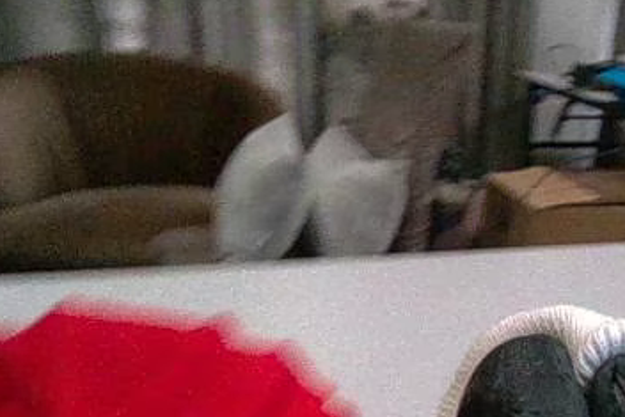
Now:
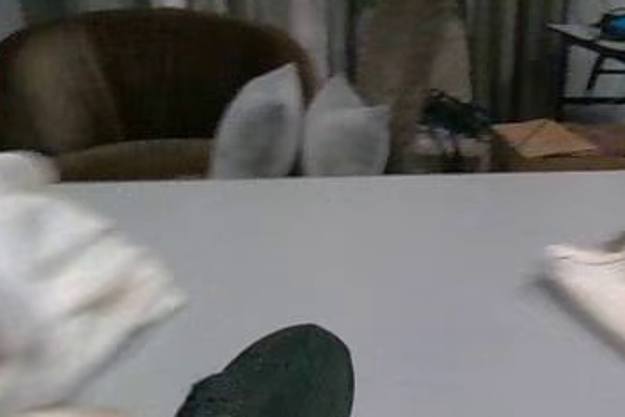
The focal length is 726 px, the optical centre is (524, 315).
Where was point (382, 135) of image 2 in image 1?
[399, 189]
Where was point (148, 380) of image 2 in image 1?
out of view
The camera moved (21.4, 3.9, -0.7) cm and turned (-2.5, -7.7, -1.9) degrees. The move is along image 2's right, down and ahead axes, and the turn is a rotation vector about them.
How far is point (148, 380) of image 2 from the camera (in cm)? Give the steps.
In image 1: out of view, so can't triangulate
Depth by eye ~ 35.8 cm
